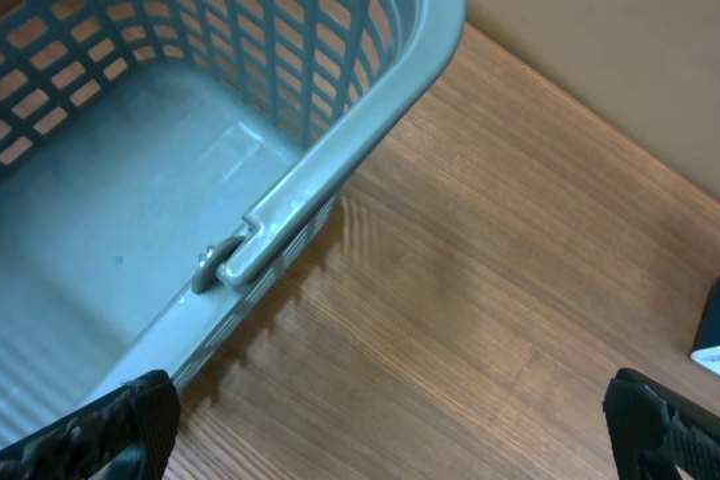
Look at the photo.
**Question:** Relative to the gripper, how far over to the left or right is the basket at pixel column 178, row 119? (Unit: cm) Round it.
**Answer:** Maybe 20 centimetres to the left.

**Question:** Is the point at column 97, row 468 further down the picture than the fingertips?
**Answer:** Yes.

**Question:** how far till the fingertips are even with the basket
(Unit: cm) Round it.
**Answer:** The basket is 34 centimetres ahead.

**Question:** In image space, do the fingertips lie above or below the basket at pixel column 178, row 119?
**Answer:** The fingertips appear below the basket at pixel column 178, row 119 in the shot.

